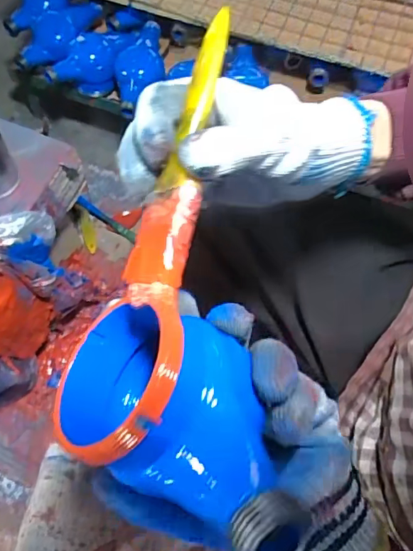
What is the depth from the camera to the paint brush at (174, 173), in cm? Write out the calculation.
Edges: (219, 10), (146, 301)
Physical size across the line of sight ≈ 15.5 cm
Size in the image = √((219 − 146)² + (301 − 10)²) = 300 px
Focal length ≈ 470 px
Distance = focal length × physical size ÷ size in the image = 470 × 15.5 ÷ 300 = 24.3 cm
